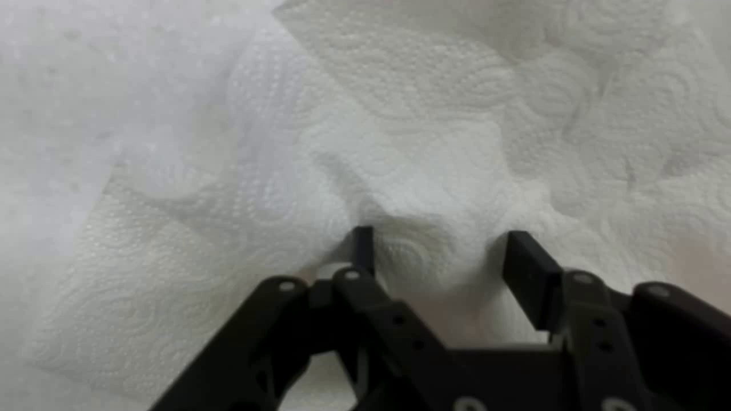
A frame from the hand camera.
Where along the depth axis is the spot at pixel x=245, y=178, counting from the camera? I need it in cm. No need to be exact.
The depth is 14 centimetres.
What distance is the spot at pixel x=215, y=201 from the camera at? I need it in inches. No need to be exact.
About 6 inches.
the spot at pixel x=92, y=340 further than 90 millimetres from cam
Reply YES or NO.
YES
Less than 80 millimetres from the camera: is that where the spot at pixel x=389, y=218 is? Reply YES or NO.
NO
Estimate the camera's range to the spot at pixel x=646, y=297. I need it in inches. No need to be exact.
Somewhere near 5 inches.
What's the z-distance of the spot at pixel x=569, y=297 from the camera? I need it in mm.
111 millimetres.
